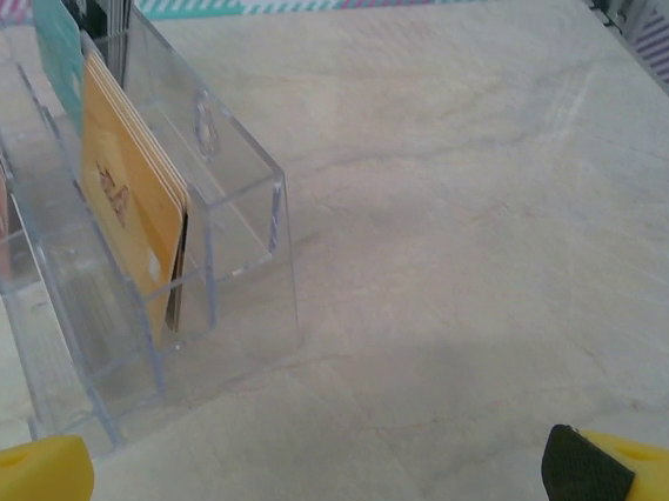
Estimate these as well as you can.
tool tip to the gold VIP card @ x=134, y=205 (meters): 0.093
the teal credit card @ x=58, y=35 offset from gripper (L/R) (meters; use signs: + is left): +0.111
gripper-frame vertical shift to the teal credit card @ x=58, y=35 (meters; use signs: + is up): +0.081
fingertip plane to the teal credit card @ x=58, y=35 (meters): 0.154
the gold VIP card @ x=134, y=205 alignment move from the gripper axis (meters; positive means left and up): (+0.056, +0.032)
